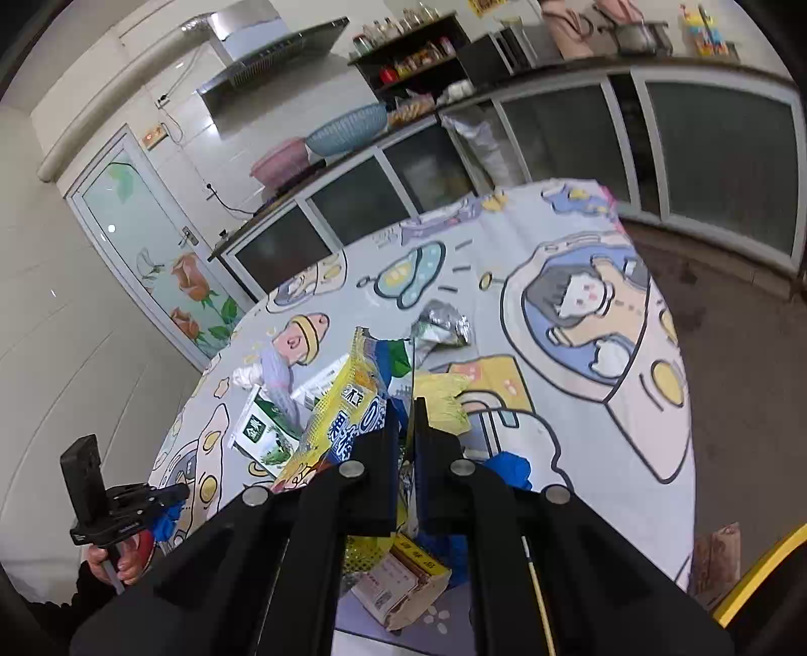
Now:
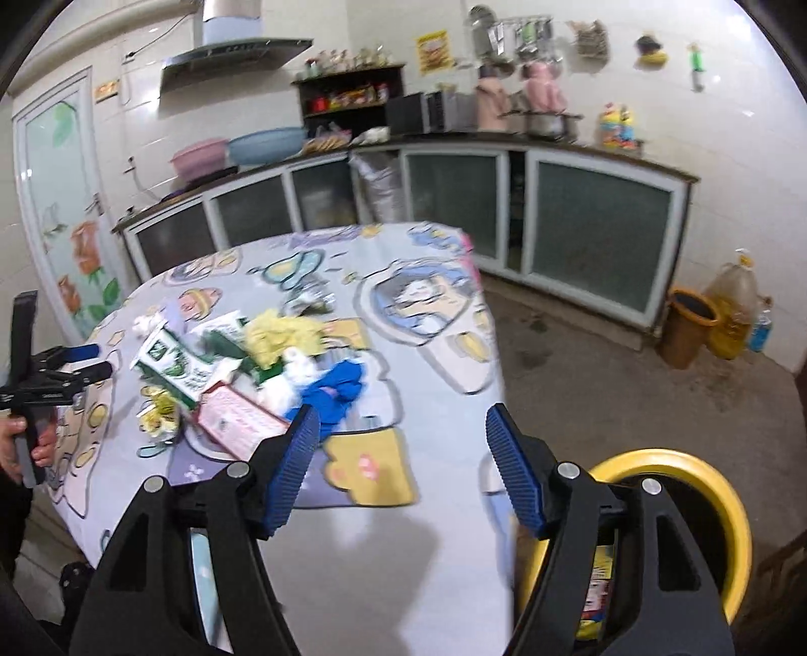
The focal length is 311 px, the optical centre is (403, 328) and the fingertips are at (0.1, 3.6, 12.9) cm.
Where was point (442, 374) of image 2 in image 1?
[637, 450]
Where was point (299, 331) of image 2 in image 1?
[432, 399]
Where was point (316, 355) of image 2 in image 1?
[461, 435]
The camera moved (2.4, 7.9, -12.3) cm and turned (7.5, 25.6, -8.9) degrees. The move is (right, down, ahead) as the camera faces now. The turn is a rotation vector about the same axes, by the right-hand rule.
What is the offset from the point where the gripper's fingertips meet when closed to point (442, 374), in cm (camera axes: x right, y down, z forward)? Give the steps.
Same point in image 1: (637, 450)
Lens distortion: too large to triangulate
Estimated depth ≈ 31.3 cm
Right of the camera = (x - centre x) × depth / focal length = (442 - 403) × 31.3 / 311 = 3.9 cm
Down from the camera = (y - centre y) × depth / focal length = (374 - 328) × 31.3 / 311 = 4.6 cm
From the fingertips = (right, down, depth) - fingertips = (3.9, 4.6, 31.3) - (0.1, 3.6, 12.9) = (3.8, 1.0, 18.4) cm
Between the fingers? no
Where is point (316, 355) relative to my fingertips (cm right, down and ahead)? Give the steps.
Same point in image 1: (461, 435)
Lens distortion: small
Corrected for the turn = (461, 435) rotated by (-7.5, -25.6, 8.9) degrees = (296, 485)
Shift in y = 485 - 355 = 130 px
Pixels from centre = 485 - 328 = 157 px
Depth = (focal length × move down - pixels from centre × move ahead) / shift = (311 × 7.9 - 157 × (-12.3)) / 130 = (2456.9 - (-1931.1)) / 130 = 4388 / 130 = 33.8 cm
Right of the camera ≈ -9.7 cm
Down from the camera ≈ 3.0 cm
From the fingertips = (right, down, depth) - fingertips = (-9.7, 3.0, 33.8) - (0.1, 3.6, 12.9) = (-9.8, -0.6, 20.9) cm
Between the fingers? no
